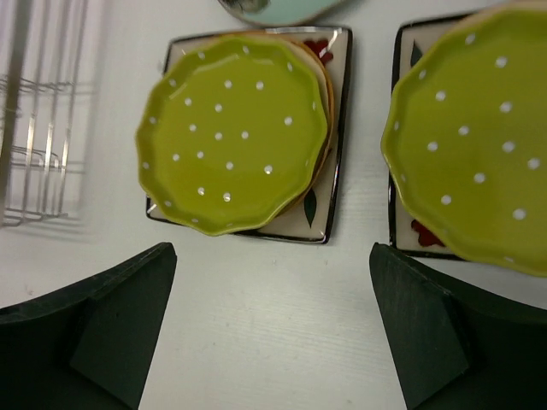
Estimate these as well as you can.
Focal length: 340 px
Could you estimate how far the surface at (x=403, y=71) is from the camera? 0.302 meters.
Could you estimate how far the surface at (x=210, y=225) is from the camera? 0.312 meters.
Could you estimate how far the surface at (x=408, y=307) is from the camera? 0.108 meters.
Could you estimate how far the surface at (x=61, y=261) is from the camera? 0.446 meters.
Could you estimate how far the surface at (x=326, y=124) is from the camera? 0.288 meters.
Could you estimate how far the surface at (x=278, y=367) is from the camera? 0.335 meters.
